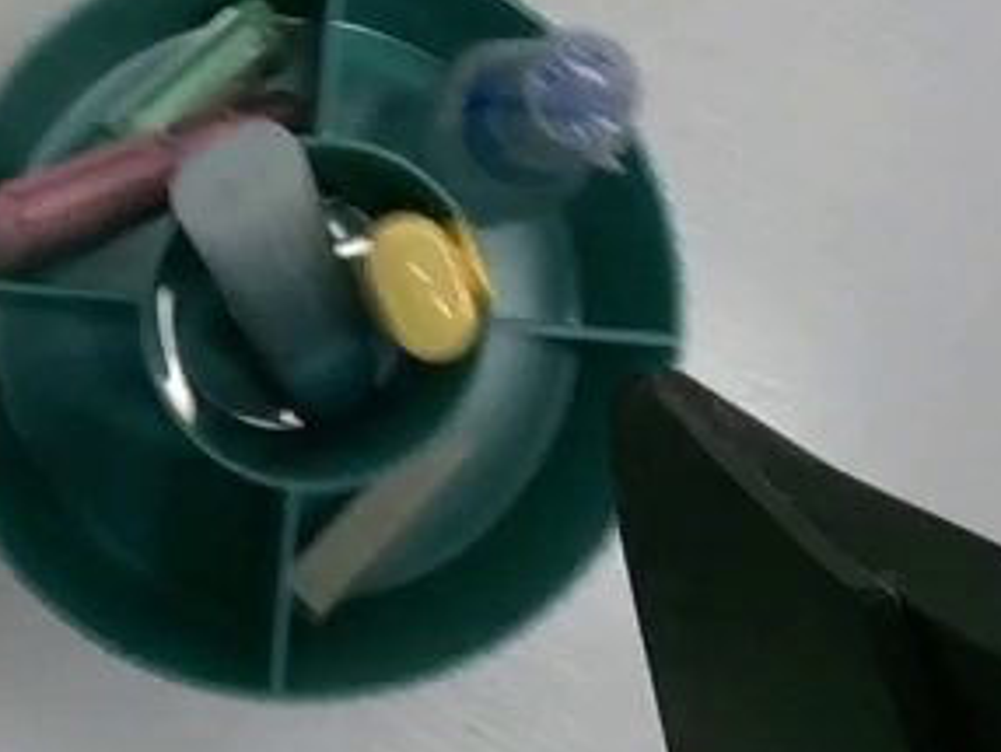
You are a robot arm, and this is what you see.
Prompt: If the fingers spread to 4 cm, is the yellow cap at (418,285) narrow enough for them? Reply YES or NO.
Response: YES

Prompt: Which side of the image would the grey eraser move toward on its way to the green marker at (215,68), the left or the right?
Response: left

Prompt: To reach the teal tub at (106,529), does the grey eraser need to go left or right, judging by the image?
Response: left

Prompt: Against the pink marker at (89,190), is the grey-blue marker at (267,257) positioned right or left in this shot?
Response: right

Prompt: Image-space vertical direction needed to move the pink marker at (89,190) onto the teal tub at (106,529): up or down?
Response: down

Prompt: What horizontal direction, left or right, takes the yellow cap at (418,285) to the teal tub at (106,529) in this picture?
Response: left

